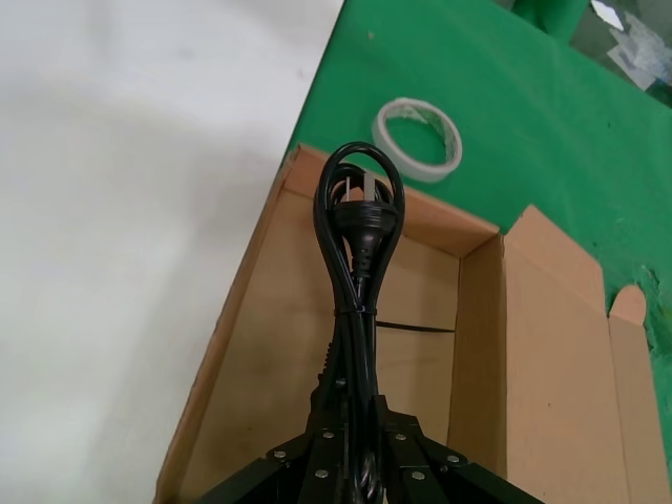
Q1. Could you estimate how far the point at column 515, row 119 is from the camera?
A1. 48.6 centimetres.

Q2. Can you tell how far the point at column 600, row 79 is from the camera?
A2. I'd say 60.9 centimetres.

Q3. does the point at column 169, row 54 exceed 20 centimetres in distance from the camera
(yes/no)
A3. Yes.

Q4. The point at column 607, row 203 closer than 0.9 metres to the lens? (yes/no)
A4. Yes.

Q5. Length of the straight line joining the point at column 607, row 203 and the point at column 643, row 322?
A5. Straight line: 14.9 centimetres.

